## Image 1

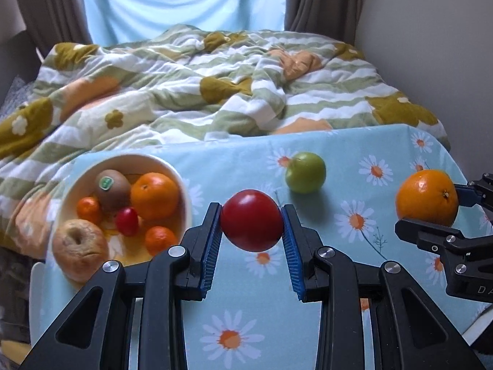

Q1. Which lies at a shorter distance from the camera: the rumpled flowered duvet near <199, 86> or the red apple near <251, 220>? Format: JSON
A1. {"result": "red apple"}

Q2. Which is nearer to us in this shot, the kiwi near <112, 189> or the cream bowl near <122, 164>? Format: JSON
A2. {"result": "kiwi"}

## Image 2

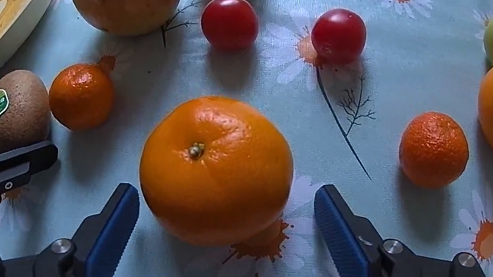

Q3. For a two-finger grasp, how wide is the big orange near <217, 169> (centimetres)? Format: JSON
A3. {"result_cm": 5.3}

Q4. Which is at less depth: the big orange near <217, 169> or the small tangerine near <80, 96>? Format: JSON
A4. {"result": "big orange"}

